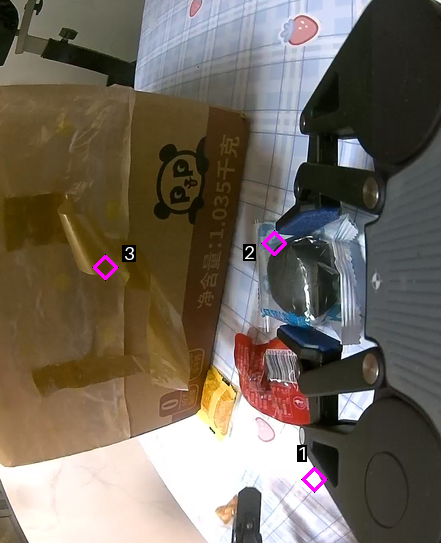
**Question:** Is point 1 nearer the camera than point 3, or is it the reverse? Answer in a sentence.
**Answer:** Point 3 is closer.

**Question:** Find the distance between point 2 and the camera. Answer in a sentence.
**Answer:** It's roughly 5.7 inches from the lens.

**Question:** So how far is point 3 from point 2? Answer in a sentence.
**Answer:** It comes to 3.3 inches.

